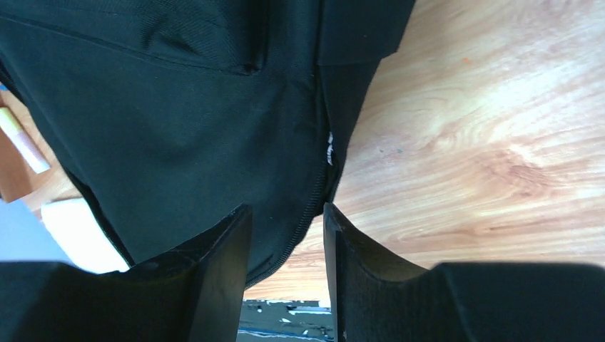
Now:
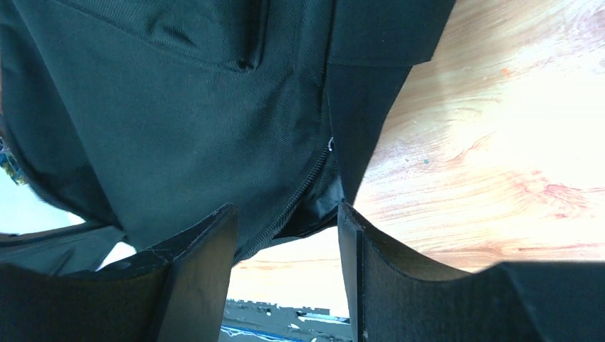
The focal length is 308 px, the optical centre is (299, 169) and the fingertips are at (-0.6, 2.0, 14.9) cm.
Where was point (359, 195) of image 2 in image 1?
[339, 188]
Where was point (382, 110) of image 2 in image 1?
[358, 104]
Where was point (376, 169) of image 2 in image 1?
[352, 162]
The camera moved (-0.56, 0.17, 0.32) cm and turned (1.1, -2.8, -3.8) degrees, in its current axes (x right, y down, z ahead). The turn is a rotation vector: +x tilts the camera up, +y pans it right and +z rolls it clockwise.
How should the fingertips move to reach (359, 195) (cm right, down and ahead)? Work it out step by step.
Match in image 1: (339, 188)
Lens distortion: small
Corrected for the turn = (339, 188) rotated by (-1.1, 2.8, 3.8) degrees = (353, 197)
Disparity in x = 353 - 359 = -6 px, too small to triangulate
Estimated depth ≈ 26.5 cm
Right of the camera = (x - centre x) × depth / focal length = (359 - 299) × 26.5 / 308 = 5.2 cm
Down from the camera = (y - centre y) × depth / focal length = (195 - 169) × 26.5 / 308 = 2.2 cm
Offset = (right, down, depth) - fingertips = (5.2, 2.2, 26.5) - (-0.6, 2.0, 14.9) = (5.8, 0.2, 11.6) cm
Between the fingers? no
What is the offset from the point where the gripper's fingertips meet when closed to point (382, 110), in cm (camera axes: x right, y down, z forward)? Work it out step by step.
Match in image 1: (358, 104)
Lens distortion: small
Corrected for the turn = (358, 104) rotated by (-1.1, 2.8, 3.8) degrees = (378, 114)
Disparity in x = 378 - 382 = -4 px, too small to triangulate
Estimated depth ≈ 19.7 cm
Right of the camera = (x - centre x) × depth / focal length = (382 - 299) × 19.7 / 308 = 5.3 cm
Down from the camera = (y - centre y) × depth / focal length = (110 - 169) × 19.7 / 308 = -3.8 cm
Offset = (right, down, depth) - fingertips = (5.3, -3.8, 19.7) - (-0.6, 2.0, 14.9) = (5.9, -5.8, 4.8) cm
Between the fingers? no
